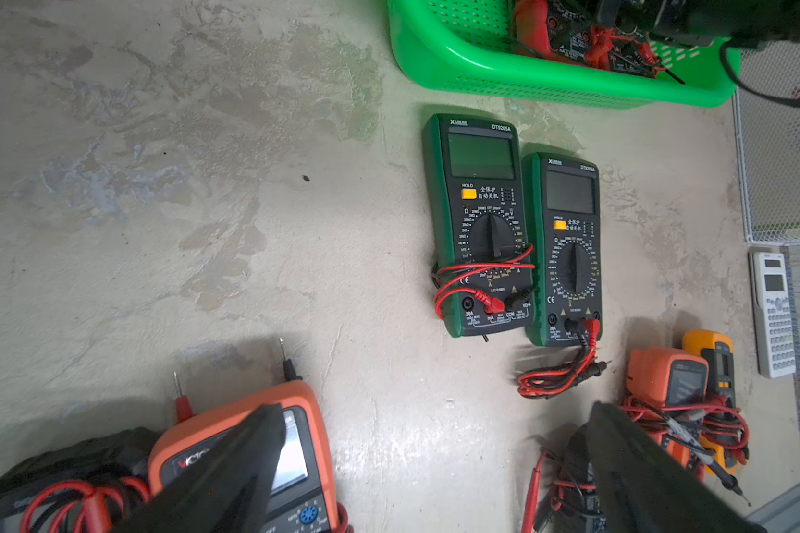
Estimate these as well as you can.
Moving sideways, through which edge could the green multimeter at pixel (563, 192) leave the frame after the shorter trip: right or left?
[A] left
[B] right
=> B
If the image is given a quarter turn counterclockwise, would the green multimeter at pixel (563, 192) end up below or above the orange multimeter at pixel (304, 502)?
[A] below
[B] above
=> B
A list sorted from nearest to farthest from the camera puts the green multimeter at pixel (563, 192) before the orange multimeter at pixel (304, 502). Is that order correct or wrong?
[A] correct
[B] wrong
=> B
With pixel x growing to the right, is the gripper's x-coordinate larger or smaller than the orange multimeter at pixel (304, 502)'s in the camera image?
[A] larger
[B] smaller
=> A
